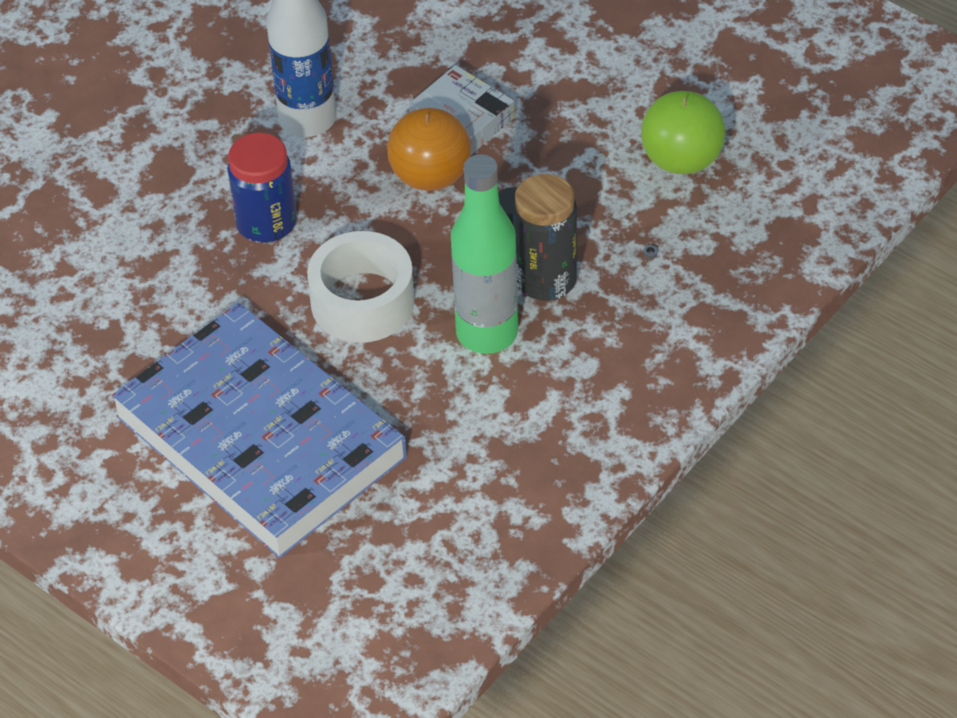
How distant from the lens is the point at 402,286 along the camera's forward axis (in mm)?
2617

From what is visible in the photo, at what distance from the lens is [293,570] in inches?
97.38

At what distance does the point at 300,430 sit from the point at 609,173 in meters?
0.456

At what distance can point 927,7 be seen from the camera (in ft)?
13.644

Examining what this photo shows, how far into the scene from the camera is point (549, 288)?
2642 millimetres

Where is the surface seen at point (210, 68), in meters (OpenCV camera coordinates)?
(-0.281, -0.306, 2.876)

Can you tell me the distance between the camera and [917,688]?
3405 millimetres

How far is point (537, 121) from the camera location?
281.4cm

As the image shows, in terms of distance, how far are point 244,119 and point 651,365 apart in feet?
1.729

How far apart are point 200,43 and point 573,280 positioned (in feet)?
1.720

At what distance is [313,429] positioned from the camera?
99.65 inches

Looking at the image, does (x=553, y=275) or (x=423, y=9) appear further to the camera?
(x=423, y=9)

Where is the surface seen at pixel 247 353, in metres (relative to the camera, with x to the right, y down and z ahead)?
(-0.219, -0.005, 2.590)

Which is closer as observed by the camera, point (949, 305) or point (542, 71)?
point (542, 71)

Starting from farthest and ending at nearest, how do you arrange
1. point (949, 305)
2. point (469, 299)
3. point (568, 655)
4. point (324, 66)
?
point (949, 305) → point (568, 655) → point (324, 66) → point (469, 299)

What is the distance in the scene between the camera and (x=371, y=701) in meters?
2.384

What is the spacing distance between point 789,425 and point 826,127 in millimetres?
932
